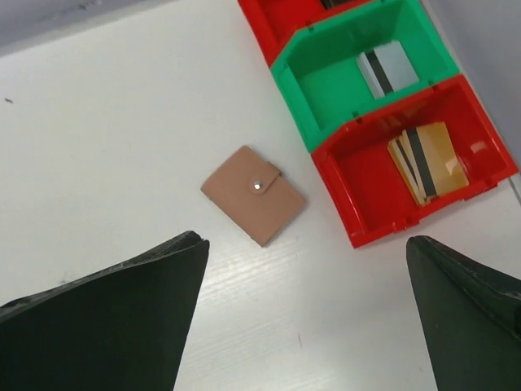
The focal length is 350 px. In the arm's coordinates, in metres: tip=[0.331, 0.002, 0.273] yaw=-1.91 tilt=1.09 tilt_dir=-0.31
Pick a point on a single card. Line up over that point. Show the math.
Single card: pixel (387, 69)
Going straight down, the gripper lands at: (318, 259)
Error right in the image ≈ 0.086 m
Error up in the image ≈ 0.235 m
Image right, in the arm's axes = (cos(yaw), sin(yaw)) = (cos(-1.91), sin(-1.91)) = (-0.333, -0.943)
Image up, in the arm's axes = (-sin(yaw), cos(yaw)) = (0.943, -0.333)
Move = error right × image right + error up × image up = 0.086 × (-0.333, -0.943) + 0.235 × (0.943, -0.333) = (0.193, -0.159) m
New position = tip + move = (0.331, 0.002) + (0.193, -0.159) = (0.524, -0.157) m
Length of the move = √(0.193² + (-0.159)²) = 0.250 m
Lined up before moving (within 0.02 m)? 0.250 ≥ 0.02, so no
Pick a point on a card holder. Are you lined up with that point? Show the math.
Card holder: pixel (253, 195)
Going straight down, the gripper lands at: (318, 259)
Error right in the image ≈ -0.076 m
Error up in the image ≈ 0.073 m
Image right, in the arm's axes = (cos(yaw), sin(yaw)) = (cos(-1.91), sin(-1.91)) = (-0.333, -0.943)
Image up, in the arm's axes = (-sin(yaw), cos(yaw)) = (0.943, -0.333)
Move = error right × image right + error up × image up = -0.076 × (-0.333, -0.943) + 0.073 × (0.943, -0.333) = (0.094, 0.047) m
New position = tip + move = (0.331, 0.002) + (0.094, 0.047) = (0.425, 0.049) m
Length of the move = √(0.094² + 0.047²) = 0.105 m
Lined up (within 0.02 m)? 0.105 ≥ 0.02, so no
